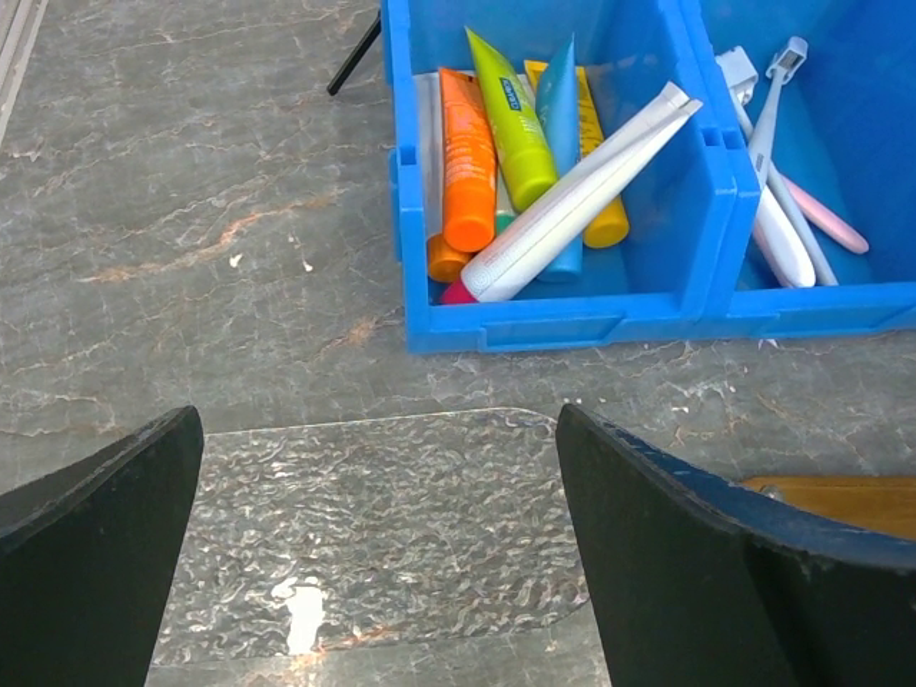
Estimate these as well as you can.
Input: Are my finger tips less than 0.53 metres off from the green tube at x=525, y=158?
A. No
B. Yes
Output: B
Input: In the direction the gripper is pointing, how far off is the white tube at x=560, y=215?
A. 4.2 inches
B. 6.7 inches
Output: B
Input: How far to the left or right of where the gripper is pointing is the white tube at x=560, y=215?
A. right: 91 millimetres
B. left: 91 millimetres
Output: A
